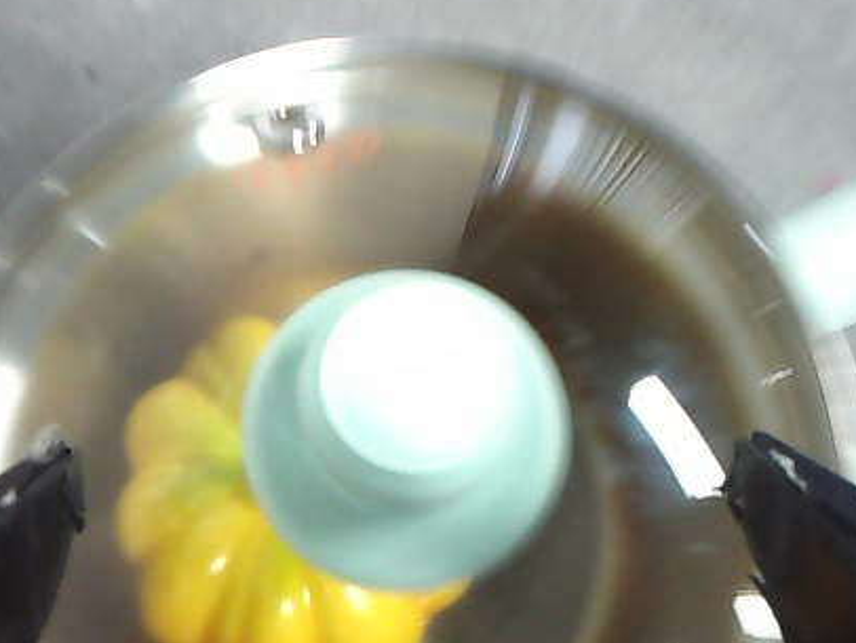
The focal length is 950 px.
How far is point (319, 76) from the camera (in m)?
0.184
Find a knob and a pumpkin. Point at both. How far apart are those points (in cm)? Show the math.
Knob: at (405, 429), depth ≈ 12.5 cm
Pumpkin: at (216, 576), depth ≈ 18.9 cm
Difference across the image ≈ 5.6 cm
Depth difference = 18.9 - 12.5 = 6.4 cm
Distance = √(difference across the image² + depth difference²) = √(5.6² + 6.4²) = 8.5 cm
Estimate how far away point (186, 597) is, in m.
0.188
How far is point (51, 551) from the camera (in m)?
0.114
